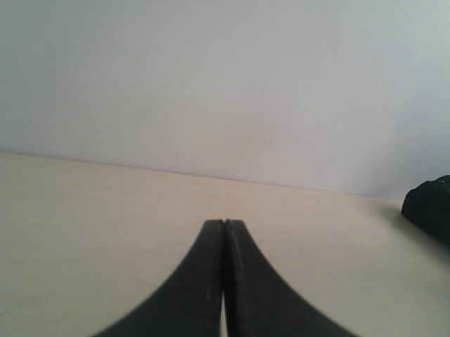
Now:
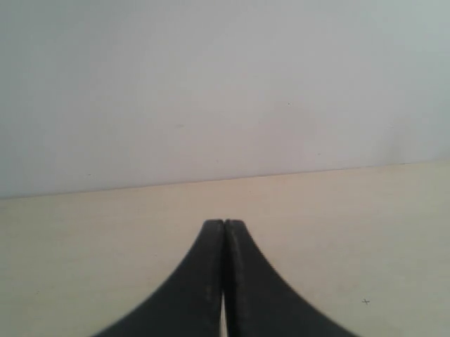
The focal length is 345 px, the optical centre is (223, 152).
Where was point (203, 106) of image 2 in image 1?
[172, 97]
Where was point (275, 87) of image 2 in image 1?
[246, 95]
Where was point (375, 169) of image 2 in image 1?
[319, 194]
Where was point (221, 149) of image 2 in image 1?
[180, 143]
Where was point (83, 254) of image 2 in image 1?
[12, 221]
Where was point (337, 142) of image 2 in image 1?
[290, 161]
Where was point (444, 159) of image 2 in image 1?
[380, 197]
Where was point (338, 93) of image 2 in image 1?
[302, 115]
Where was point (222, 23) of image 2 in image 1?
[209, 20]
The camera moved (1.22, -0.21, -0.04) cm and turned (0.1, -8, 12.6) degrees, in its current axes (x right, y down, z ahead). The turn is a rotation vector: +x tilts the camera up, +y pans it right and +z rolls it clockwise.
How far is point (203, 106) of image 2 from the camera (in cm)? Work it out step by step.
In image 1: (172, 97)
Lens distortion: small
Without the rotation = (172, 97) rotated by (-0.1, 8, -12.6) degrees = (210, 105)
Disparity in x = 210 - 203 = 7 px, too small to triangulate
Estimated depth ≈ 65.9 cm
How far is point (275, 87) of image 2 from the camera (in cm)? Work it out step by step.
In image 1: (246, 95)
Lens distortion: small
Without the rotation = (246, 95) rotated by (-0.1, 8, -12.6) degrees = (281, 86)
Disparity in x = 281 - 275 = 6 px, too small to triangulate
Estimated depth ≈ 67.9 cm
